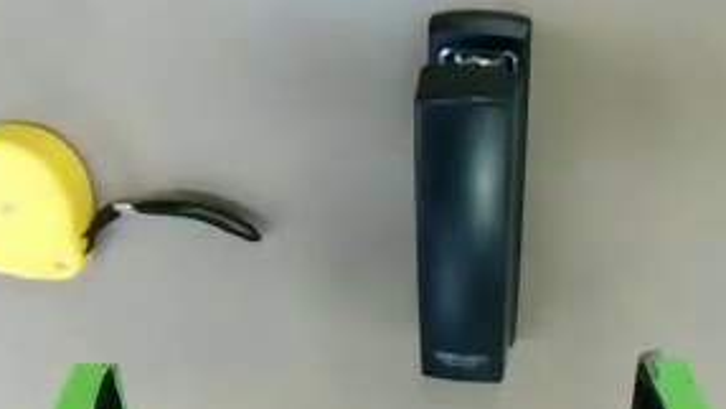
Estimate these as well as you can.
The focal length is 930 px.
the stapler - width = 30 millimeters
the stapler range from camera = 254 millimeters
the stapler size along longest axis = 118 millimeters
